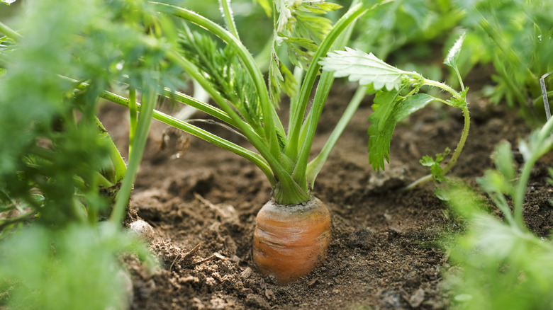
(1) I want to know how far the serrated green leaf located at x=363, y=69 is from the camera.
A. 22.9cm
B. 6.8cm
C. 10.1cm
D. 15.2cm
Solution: A. 22.9cm
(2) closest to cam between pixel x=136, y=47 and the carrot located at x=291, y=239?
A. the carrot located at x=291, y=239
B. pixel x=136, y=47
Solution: B. pixel x=136, y=47
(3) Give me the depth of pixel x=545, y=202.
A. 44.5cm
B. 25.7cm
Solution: B. 25.7cm
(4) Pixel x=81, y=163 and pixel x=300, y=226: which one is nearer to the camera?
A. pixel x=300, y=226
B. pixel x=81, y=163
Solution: B. pixel x=81, y=163
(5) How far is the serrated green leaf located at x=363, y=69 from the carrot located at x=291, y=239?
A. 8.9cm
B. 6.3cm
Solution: A. 8.9cm
